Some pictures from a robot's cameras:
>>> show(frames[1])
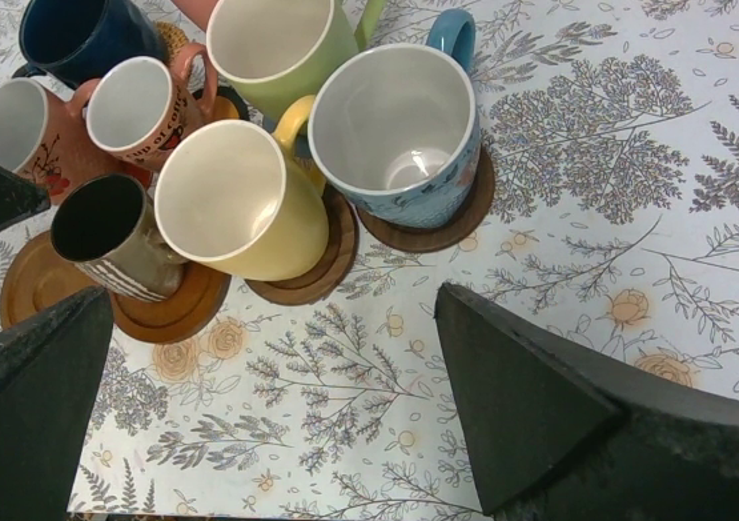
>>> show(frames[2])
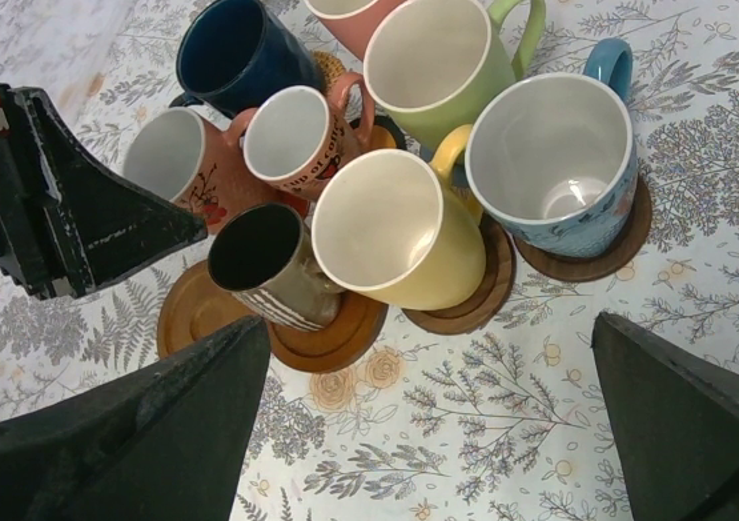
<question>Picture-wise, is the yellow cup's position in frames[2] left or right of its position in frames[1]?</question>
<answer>right</answer>
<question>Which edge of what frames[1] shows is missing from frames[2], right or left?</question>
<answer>right</answer>
